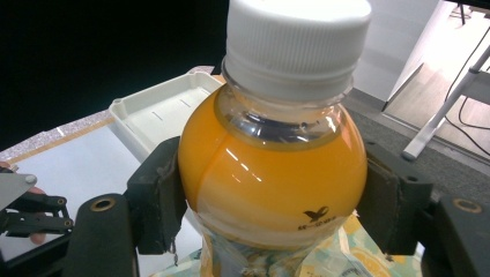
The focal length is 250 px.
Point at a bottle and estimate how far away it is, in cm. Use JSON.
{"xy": [272, 173], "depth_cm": 6.4}
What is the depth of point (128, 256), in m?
0.049
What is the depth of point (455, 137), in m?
1.481
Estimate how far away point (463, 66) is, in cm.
200.5
